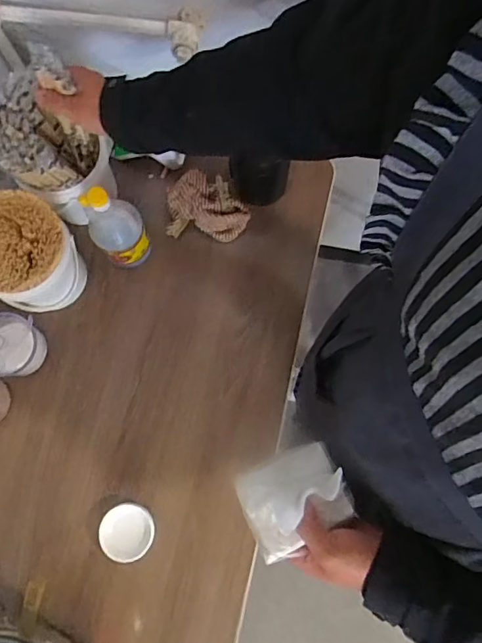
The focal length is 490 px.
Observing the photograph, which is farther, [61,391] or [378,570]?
[61,391]

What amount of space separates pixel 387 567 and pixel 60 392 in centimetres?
64.3

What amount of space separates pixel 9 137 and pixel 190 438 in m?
0.559

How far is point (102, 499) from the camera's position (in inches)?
33.51

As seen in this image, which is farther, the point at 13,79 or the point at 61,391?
the point at 61,391

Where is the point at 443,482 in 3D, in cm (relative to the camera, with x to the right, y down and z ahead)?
(15.3, 12.1, 37.0)

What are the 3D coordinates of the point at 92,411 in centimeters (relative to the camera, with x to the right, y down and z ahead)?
(-26.7, 16.2, 87.8)

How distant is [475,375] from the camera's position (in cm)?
27.1

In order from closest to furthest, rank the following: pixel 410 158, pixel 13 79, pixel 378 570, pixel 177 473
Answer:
pixel 410 158 → pixel 378 570 → pixel 13 79 → pixel 177 473

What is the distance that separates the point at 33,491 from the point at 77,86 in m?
0.659

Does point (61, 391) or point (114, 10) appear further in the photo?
point (61, 391)

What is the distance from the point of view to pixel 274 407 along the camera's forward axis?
0.881m

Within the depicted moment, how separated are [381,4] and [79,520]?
84.5 cm

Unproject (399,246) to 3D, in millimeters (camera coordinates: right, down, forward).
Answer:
(110, -52, 341)

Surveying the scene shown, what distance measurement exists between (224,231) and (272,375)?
0.935ft

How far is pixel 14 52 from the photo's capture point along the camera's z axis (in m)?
0.850

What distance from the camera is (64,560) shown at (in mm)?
826

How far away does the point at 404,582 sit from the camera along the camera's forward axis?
0.427 metres

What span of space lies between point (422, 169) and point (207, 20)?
1.963 feet

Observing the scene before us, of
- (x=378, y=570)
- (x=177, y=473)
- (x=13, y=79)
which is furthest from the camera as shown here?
(x=177, y=473)

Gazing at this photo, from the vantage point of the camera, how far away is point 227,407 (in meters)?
0.885

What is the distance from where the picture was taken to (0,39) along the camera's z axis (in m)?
0.820

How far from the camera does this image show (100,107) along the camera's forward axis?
2.019 ft
